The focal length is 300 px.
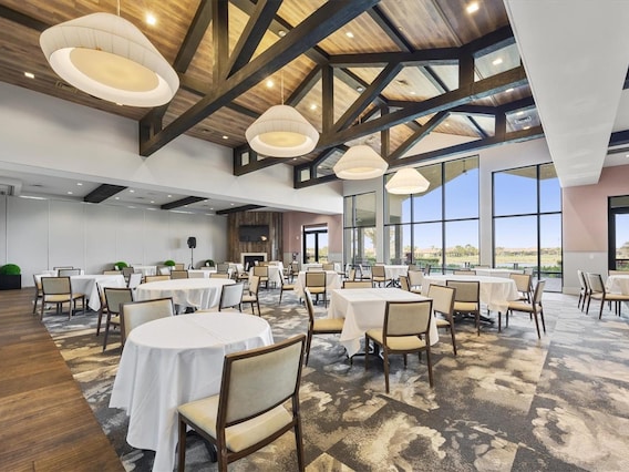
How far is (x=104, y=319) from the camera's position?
5998mm

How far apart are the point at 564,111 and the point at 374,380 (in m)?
4.23

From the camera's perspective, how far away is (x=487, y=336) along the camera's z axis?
4.67 metres

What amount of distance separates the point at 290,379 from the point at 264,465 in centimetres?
72

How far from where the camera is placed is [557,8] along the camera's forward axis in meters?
2.24

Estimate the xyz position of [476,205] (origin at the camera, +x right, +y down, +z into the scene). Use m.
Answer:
(5.41, -1.01, 9.94)

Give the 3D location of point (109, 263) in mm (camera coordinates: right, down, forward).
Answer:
(-8822, 1173, 13100)

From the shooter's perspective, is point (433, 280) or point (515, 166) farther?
point (515, 166)

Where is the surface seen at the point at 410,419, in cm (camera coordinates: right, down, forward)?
(77, 147, 240)

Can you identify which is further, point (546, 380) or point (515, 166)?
point (515, 166)

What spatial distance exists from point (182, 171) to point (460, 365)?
7677 mm

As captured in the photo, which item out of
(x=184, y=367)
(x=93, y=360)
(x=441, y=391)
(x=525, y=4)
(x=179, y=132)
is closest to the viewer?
(x=184, y=367)

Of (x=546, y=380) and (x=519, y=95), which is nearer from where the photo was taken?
(x=546, y=380)

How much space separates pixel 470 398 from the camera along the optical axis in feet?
8.99

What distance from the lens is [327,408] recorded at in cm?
259

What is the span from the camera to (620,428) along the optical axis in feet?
7.46

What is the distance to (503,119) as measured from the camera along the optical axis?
654 cm

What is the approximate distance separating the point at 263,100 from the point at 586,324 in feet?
25.9

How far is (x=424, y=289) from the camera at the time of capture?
224 inches

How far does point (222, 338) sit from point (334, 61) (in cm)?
576

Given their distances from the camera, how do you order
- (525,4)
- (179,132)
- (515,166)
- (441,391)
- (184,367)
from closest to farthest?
(184,367) → (525,4) → (441,391) → (179,132) → (515,166)

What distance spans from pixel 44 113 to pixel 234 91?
4.53 m

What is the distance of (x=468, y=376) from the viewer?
3.21 m
